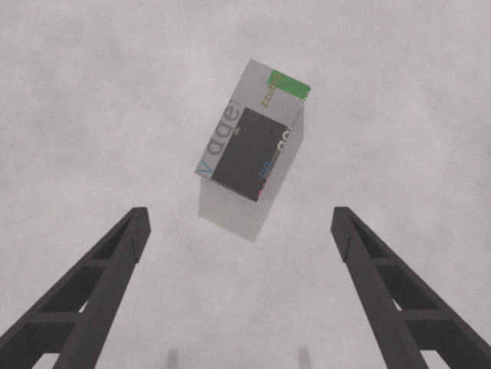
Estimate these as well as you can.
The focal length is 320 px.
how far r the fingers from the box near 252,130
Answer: 70 millimetres
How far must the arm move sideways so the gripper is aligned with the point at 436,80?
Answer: right 123 millimetres
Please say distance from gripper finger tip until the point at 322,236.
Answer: 93 millimetres
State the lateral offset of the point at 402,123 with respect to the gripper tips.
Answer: right 101 millimetres
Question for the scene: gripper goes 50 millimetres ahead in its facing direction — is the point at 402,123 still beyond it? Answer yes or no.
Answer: yes
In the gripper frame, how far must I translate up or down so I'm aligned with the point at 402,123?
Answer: up 5 millimetres
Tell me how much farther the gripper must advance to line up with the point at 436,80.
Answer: 109 millimetres
